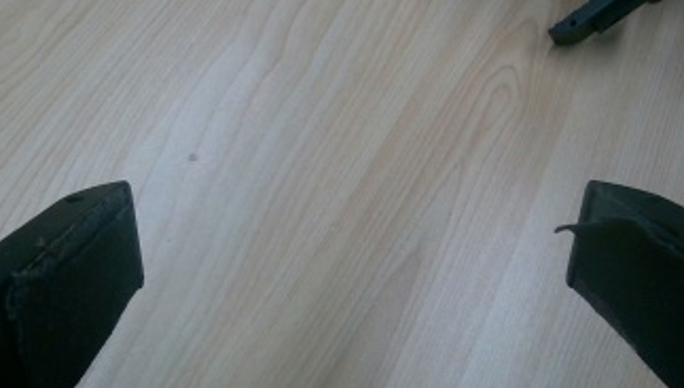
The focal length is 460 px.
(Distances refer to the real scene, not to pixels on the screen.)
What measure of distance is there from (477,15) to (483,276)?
0.15m

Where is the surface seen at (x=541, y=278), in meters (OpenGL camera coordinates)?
(0.089, -0.038, -0.209)

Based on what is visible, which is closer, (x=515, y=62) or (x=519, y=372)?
(x=519, y=372)

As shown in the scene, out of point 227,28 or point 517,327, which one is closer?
point 517,327

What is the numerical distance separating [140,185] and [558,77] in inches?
8.77

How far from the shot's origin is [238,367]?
18.2cm

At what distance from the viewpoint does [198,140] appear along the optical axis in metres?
0.22

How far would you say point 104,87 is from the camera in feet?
0.73

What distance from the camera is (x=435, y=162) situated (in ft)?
0.74

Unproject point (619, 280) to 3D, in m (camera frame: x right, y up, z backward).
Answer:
(0.048, -0.015, -0.081)

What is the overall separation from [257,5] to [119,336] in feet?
0.60

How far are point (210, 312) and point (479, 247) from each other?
0.403 ft

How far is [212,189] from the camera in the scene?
20.9cm

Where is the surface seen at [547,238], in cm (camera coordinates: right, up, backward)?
(9.5, -2.1, -21.7)

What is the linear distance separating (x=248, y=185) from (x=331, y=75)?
7.4cm

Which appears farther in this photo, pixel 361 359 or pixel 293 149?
pixel 293 149

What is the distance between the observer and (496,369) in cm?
19.2

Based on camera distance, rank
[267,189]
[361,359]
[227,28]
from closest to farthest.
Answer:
[361,359] < [267,189] < [227,28]

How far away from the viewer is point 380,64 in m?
0.25

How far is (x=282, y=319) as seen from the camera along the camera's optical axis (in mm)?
191

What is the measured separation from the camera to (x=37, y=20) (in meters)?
0.23

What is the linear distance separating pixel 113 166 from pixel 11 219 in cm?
4.8

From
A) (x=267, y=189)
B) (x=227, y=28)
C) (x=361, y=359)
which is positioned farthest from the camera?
(x=227, y=28)
